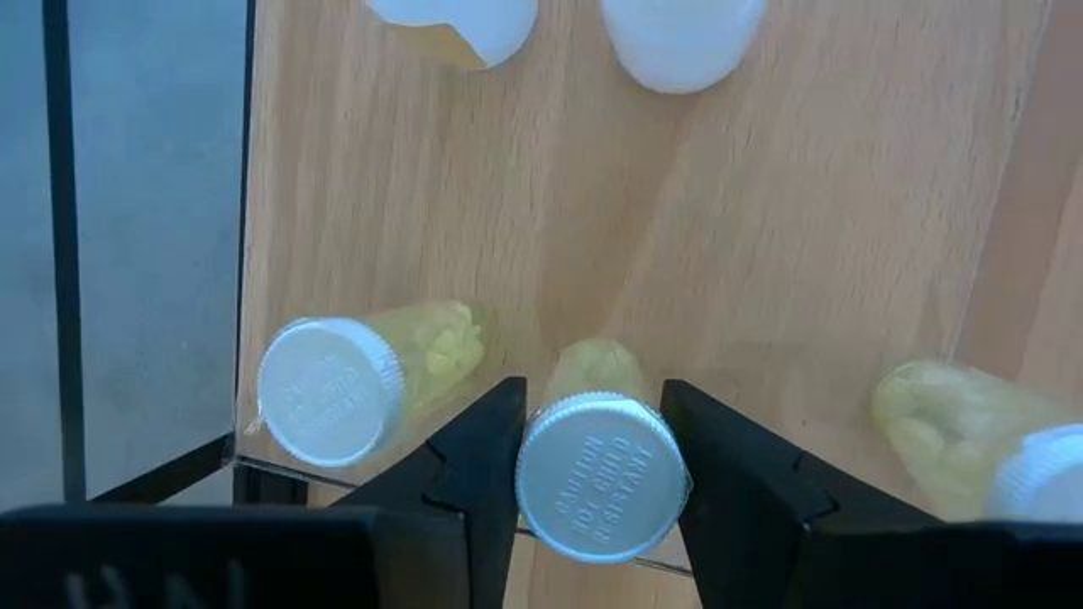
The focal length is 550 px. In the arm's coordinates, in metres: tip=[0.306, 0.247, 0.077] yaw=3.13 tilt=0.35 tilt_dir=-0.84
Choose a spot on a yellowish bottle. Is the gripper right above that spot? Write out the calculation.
Yellowish bottle: pixel (356, 373)
Where the gripper would land: (596, 404)
Offset right in the image ≈ -0.039 m
Offset up in the image ≈ 0.010 m
Image right, in the arm's axes = (cos(yaw), sin(yaw)) = (cos(3.13), sin(3.13)) = (-1.000, 0.012)
Image up, in the arm's axes = (-sin(yaw), cos(yaw)) = (-0.012, -1.000)
Move = offset right · image right + offset up · image up = -0.039 · (-1.000, 0.012) + 0.010 · (-0.012, -1.000) = (0.039, -0.010) m
New position = tip + move = (0.306, 0.247) + (0.039, -0.010) = (0.345, 0.237) m
Length of the move = √(0.039² + (-0.010)²) = 0.040 m
Lined up (within 0.02 m)? 0.040 ≥ 0.02, so no
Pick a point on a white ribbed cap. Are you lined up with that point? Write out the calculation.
White ribbed cap: pixel (1036, 491)
Where the gripper would land: (596, 404)
Offset right in the image ≈ 0.064 m
Offset up in the image ≈ -0.002 m
Image right, in the arm's axes = (cos(yaw), sin(yaw)) = (cos(3.13), sin(3.13)) = (-1.000, 0.012)
Image up, in the arm's axes = (-sin(yaw), cos(yaw)) = (-0.012, -1.000)
Move = offset right · image right + offset up · image up = 0.064 · (-1.000, 0.012) + (-0.002) · (-0.012, -1.000) = (-0.064, 0.003) m
New position = tip + move = (0.306, 0.247) + (-0.064, 0.003) = (0.242, 0.250) m
Length of the move = √((-0.064)² + 0.003²) = 0.064 m
Lined up (within 0.02 m)? 0.064 ≥ 0.02, so no
